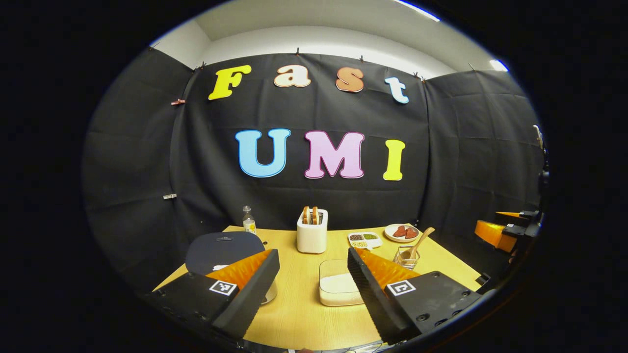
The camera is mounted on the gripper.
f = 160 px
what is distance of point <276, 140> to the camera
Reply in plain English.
Point <276, 140> has a depth from the camera of 868 mm.
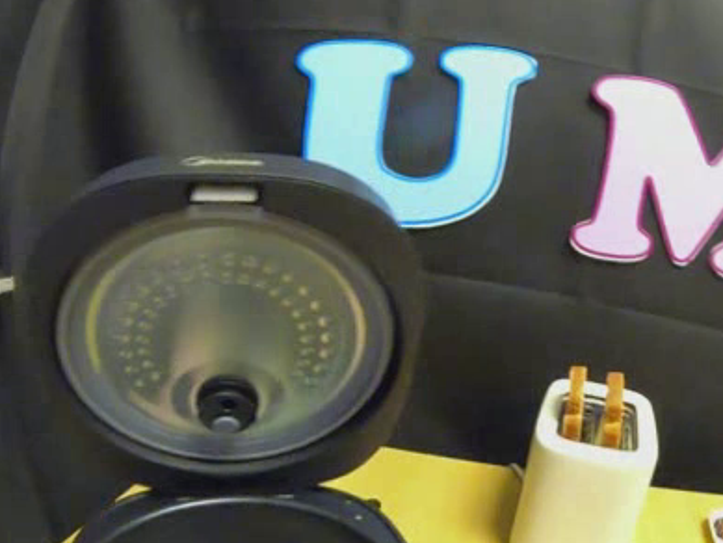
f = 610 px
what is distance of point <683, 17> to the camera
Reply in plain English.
Point <683, 17> has a depth from the camera of 695 mm.
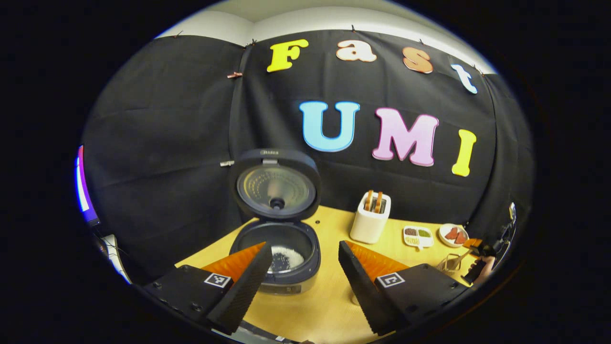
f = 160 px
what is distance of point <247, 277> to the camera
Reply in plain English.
Point <247, 277> has a depth from the camera of 75 mm.
